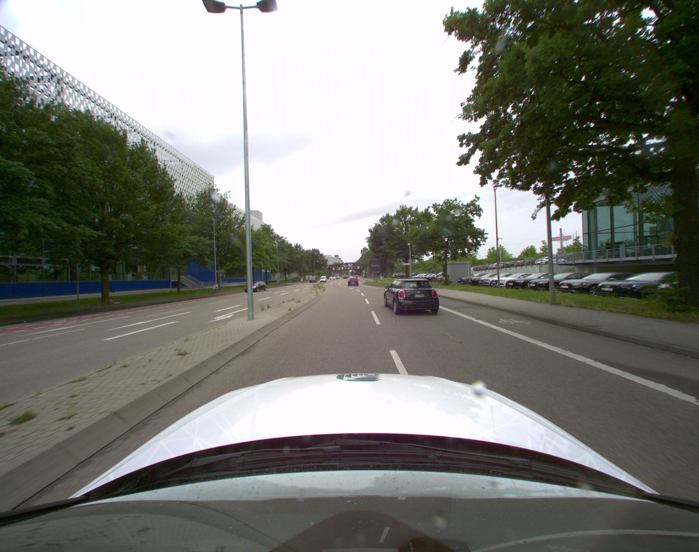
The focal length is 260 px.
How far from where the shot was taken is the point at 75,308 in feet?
70.7

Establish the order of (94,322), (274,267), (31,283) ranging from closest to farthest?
(94,322)
(31,283)
(274,267)

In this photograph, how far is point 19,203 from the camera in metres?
14.6

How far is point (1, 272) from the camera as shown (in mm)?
34819

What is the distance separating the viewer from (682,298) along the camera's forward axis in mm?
7412

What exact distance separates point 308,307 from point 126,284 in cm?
4587

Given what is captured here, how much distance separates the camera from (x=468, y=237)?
82.5ft

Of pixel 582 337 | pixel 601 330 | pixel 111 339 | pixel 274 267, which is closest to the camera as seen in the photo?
pixel 582 337

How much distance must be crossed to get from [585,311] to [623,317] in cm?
133

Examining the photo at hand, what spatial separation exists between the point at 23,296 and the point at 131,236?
2035cm

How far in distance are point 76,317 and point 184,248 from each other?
1582cm

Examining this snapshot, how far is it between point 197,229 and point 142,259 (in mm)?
8542

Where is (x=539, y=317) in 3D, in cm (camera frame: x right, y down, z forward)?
(607, 139, 855)

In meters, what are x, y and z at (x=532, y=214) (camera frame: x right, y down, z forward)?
(8.66, -2.86, 12.72)

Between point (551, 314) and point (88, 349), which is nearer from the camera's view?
point (88, 349)

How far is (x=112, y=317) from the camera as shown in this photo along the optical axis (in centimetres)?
1468

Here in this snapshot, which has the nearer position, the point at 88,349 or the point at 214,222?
the point at 88,349

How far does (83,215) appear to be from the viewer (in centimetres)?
1967

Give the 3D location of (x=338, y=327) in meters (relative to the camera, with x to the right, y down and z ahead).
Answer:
(-0.48, 1.52, 7.64)

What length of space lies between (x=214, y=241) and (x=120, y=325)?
28.9m

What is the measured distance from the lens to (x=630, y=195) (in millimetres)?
12397

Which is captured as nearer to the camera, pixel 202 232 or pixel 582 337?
pixel 582 337

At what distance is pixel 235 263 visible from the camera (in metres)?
54.7
